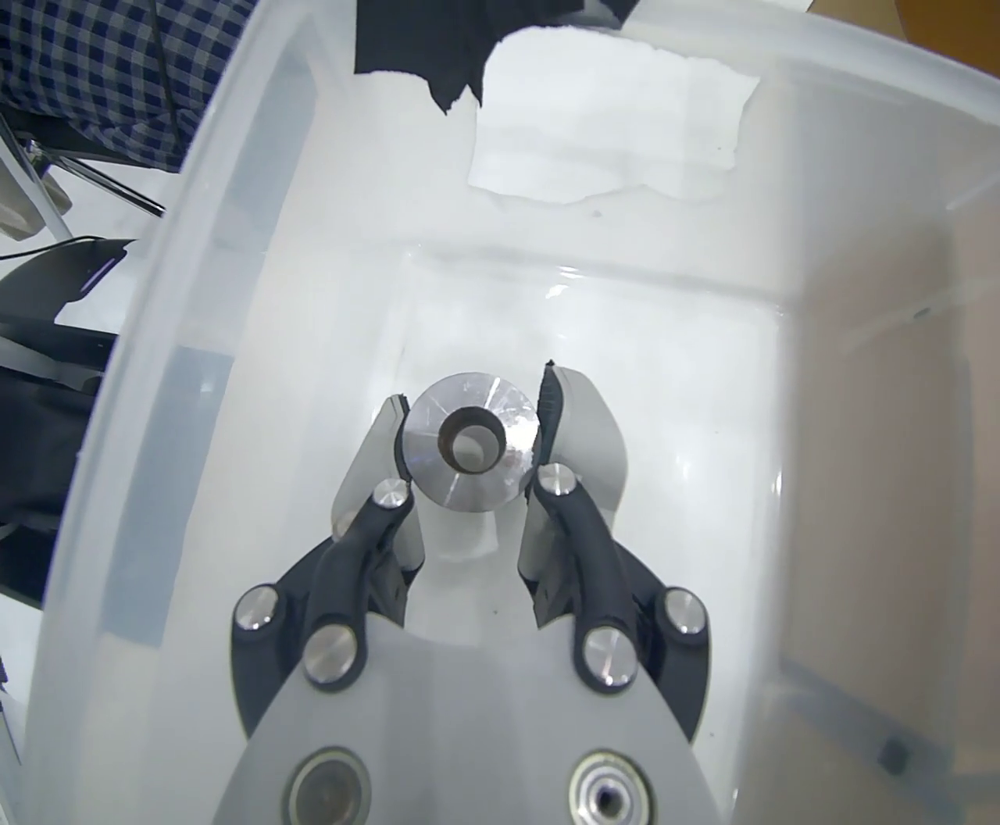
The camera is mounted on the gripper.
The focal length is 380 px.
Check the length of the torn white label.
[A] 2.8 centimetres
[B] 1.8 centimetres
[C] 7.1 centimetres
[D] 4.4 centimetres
C
